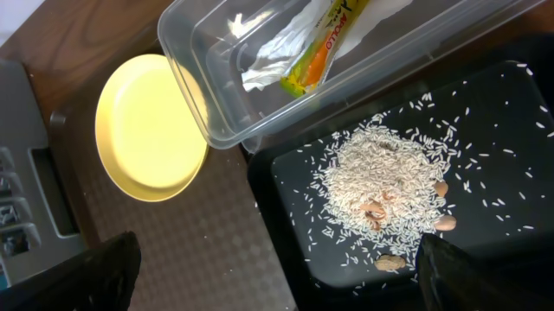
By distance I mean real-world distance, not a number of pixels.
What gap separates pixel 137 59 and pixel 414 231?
1.218ft

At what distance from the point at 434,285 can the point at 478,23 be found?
247 millimetres

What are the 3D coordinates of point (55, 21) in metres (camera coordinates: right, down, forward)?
(-0.342, -0.209, 0.435)

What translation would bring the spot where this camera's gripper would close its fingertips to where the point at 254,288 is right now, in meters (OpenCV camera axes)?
(-0.023, 0.123, 0.235)

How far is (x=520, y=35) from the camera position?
228 millimetres

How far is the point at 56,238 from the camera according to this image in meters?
0.404

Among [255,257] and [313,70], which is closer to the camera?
[313,70]

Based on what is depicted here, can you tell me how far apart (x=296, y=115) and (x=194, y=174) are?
0.522ft

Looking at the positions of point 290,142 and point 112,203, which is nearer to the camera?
point 290,142

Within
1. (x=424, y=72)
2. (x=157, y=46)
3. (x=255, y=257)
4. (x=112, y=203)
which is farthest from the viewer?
(x=112, y=203)

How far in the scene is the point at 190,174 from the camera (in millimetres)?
351

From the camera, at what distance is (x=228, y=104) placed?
323 mm

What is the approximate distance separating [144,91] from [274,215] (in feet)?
0.778

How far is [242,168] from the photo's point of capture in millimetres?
327

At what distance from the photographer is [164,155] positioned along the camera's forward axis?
0.366 meters

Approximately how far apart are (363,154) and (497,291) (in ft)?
0.722

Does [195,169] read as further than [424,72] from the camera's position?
Yes

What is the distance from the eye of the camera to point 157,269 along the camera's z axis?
0.383m

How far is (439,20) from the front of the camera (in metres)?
0.202

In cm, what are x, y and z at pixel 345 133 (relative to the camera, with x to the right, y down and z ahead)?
(7.2, -2.1, 28.3)

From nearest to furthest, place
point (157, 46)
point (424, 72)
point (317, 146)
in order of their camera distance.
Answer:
1. point (424, 72)
2. point (317, 146)
3. point (157, 46)

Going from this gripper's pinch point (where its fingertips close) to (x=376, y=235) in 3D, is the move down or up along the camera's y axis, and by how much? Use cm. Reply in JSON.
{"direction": "down", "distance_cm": 4.6}

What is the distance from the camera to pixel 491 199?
0.242m

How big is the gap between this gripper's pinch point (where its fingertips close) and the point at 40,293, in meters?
0.061

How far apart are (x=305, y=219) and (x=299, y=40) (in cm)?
18.5

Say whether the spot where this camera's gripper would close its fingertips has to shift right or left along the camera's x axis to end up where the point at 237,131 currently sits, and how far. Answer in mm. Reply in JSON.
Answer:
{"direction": "left", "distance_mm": 33}

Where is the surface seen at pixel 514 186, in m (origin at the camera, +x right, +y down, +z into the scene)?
(0.203, 0.027, 0.235)
